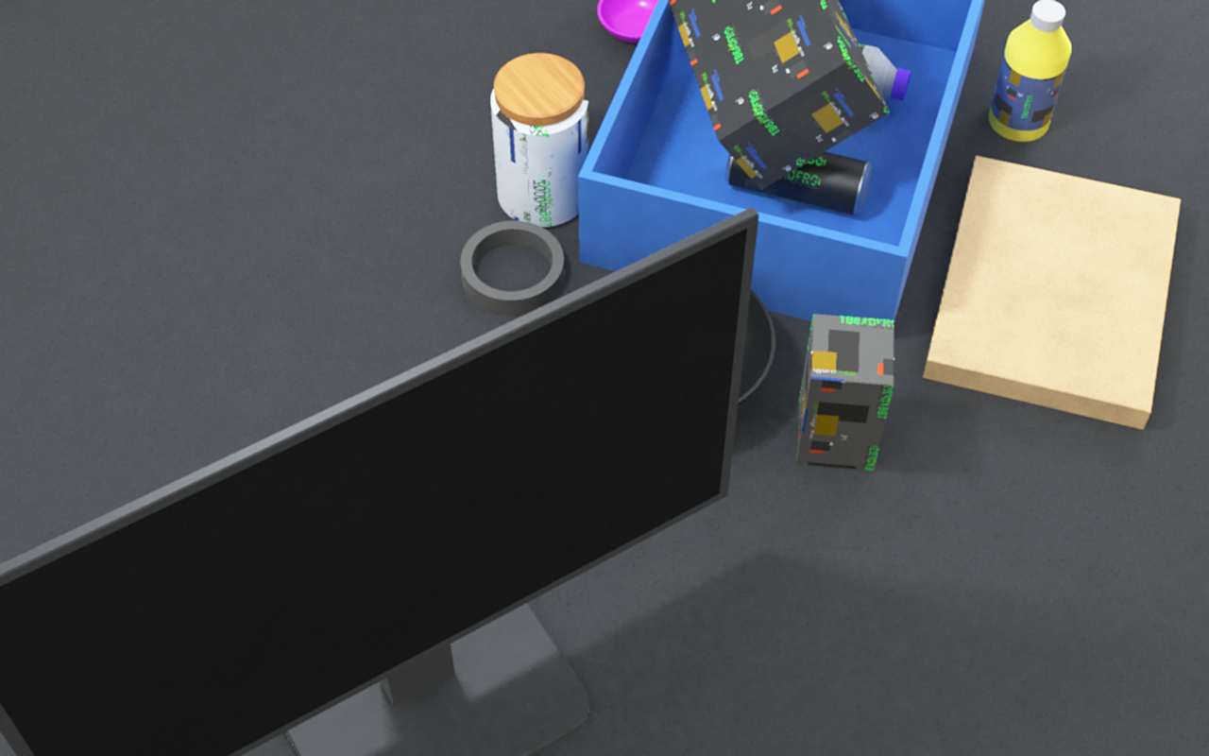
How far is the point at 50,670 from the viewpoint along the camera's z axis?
3.480 ft

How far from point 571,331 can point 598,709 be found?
405 millimetres

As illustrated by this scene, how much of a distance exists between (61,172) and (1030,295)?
94.5cm

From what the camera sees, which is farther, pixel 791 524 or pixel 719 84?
pixel 719 84

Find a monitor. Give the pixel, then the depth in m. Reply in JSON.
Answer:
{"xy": [393, 541], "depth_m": 1.172}

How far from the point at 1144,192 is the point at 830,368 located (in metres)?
0.448

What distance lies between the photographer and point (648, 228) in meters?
1.581

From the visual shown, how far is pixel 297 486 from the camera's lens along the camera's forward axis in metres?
1.062

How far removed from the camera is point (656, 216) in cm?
156.4

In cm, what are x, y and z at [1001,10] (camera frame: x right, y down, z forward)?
(42.5, -39.2, 185.7)

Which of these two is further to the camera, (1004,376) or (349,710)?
(1004,376)

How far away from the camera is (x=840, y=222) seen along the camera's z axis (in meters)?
1.678

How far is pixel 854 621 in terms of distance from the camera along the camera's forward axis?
4.689 ft

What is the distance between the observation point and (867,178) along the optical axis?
1.647 meters

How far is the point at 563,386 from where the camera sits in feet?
3.764

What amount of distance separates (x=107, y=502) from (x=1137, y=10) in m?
1.173

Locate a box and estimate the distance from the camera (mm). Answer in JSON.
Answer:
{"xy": [1056, 292], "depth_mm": 1596}

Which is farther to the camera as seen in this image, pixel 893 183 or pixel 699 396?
pixel 893 183

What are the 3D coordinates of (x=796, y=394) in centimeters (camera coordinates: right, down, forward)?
(17.3, 1.5, 156.3)
